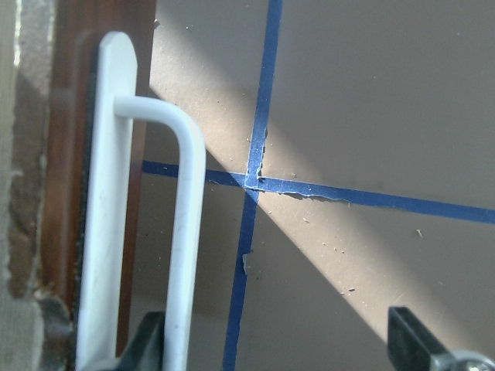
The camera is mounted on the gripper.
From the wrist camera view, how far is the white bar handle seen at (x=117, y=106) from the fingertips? 0.109 m
